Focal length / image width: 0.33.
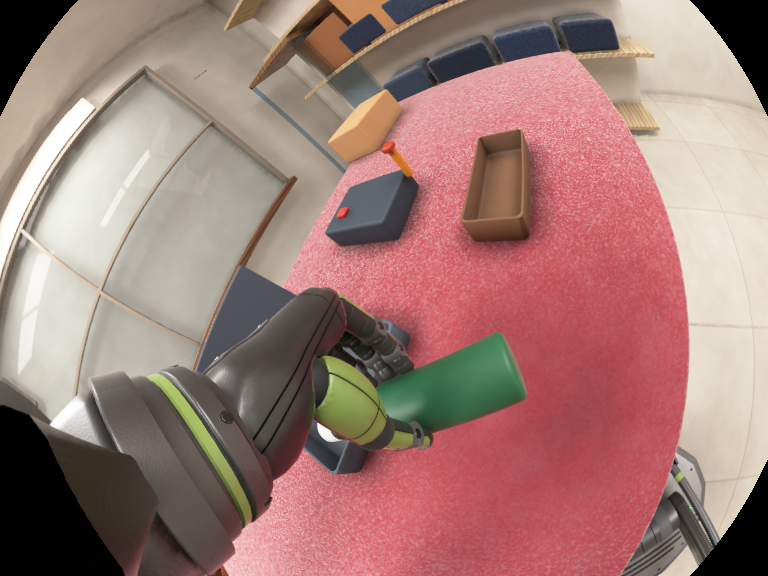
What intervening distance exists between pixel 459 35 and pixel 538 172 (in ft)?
5.49

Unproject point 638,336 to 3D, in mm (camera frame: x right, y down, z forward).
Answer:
(266, 51, 165)

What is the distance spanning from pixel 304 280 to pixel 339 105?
2631mm

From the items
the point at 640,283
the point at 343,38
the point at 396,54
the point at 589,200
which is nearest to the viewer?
the point at 640,283

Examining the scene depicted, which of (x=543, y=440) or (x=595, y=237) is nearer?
(x=543, y=440)

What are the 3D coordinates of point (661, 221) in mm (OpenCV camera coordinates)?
(359, -86, 176)

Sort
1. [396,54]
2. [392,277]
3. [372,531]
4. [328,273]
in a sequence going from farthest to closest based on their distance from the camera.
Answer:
[396,54], [328,273], [392,277], [372,531]

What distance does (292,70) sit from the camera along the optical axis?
1.90 m

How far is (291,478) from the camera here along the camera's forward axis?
347 mm

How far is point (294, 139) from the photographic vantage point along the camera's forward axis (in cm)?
208.5

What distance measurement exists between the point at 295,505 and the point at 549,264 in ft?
1.81

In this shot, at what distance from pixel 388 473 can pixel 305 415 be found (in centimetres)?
27.6

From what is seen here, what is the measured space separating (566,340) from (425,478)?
0.739ft

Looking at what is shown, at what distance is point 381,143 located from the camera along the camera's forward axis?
2.522ft

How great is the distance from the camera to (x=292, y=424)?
0.07 meters

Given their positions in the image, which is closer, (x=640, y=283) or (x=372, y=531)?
(x=640, y=283)

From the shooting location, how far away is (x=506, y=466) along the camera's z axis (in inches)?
7.71

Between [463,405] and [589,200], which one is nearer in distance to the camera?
[463,405]

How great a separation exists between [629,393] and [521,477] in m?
0.14

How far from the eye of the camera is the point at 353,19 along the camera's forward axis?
909 mm

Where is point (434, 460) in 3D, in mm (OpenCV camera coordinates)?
(59, 202, 245)

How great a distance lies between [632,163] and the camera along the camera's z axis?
223 millimetres

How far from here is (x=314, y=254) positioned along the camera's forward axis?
0.66 meters
